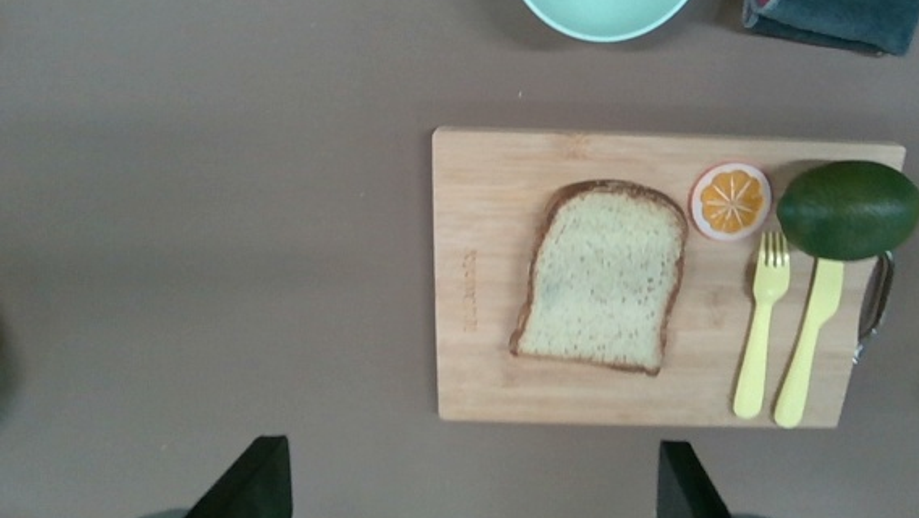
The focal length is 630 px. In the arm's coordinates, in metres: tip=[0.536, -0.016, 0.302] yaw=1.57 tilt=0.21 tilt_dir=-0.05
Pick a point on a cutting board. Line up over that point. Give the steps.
Cutting board: at (497, 177)
Going straight down, the gripper lands at: (505, 179)
Error right in the picture ≈ -0.006 m
Error up in the picture ≈ 0.002 m
Picture right, in the arm's axes = (cos(yaw), sin(yaw)) = (cos(1.57), sin(1.57)) = (0.001, 1.000)
Picture up, in the arm's axes = (-sin(yaw), cos(yaw)) = (-1.000, 0.001)
Move = error right * picture right + error up * picture up = -0.006 * (0.001, 1.000) + 0.002 * (-1.000, 0.001) = (-0.002, -0.006) m
Target = tip + move = (0.536, -0.016) + (-0.002, -0.006) = (0.534, -0.022) m
Length of the move = sqrt((-0.002)^2 + (-0.006)^2) = 0.006 m
Lined up before the move (within 0.02 m)? 0.006 < 0.02, so yes
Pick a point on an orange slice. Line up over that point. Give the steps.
Orange slice: at (732, 196)
Going straight down, the gripper lands at: (505, 179)
Error right in the picture ≈ 0.159 m
Error up in the picture ≈ -0.012 m
Picture right, in the arm's axes = (cos(yaw), sin(yaw)) = (cos(1.57), sin(1.57)) = (0.001, 1.000)
Picture up, in the arm's axes = (-sin(yaw), cos(yaw)) = (-1.000, 0.001)
Move = error right * picture right + error up * picture up = 0.159 * (0.001, 1.000) + (-0.012) * (-1.000, 0.001) = (0.012, 0.159) m
Target = tip + move = (0.536, -0.016) + (0.012, 0.159) = (0.548, 0.143) m
Length of the move = sqrt(0.012^2 + 0.159^2) = 0.159 m
Lined up before the move (within 0.02 m)? 0.159 >= 0.02, so no
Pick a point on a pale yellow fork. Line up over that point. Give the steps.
Pale yellow fork: at (770, 282)
Going straight down, the gripper lands at: (505, 179)
Error right in the picture ≈ 0.193 m
Error up in the picture ≈ -0.077 m
Picture right, in the arm's axes = (cos(yaw), sin(yaw)) = (cos(1.57), sin(1.57)) = (0.001, 1.000)
Picture up, in the arm's axes = (-sin(yaw), cos(yaw)) = (-1.000, 0.001)
Move = error right * picture right + error up * picture up = 0.193 * (0.001, 1.000) + (-0.077) * (-1.000, 0.001) = (0.077, 0.193) m
Target = tip + move = (0.536, -0.016) + (0.077, 0.193) = (0.613, 0.177) m
Length of the move = sqrt(0.077^2 + 0.193^2) = 0.208 m
Lined up before the move (within 0.02 m)? 0.208 >= 0.02, so no
